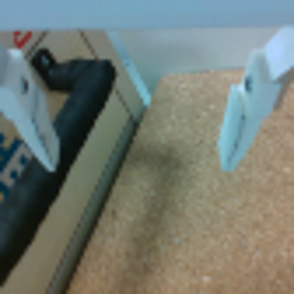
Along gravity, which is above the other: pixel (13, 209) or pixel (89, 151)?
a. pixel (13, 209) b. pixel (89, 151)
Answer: a
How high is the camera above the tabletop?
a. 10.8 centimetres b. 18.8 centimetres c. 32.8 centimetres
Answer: c
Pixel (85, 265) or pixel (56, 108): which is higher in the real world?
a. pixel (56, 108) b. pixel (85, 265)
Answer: a
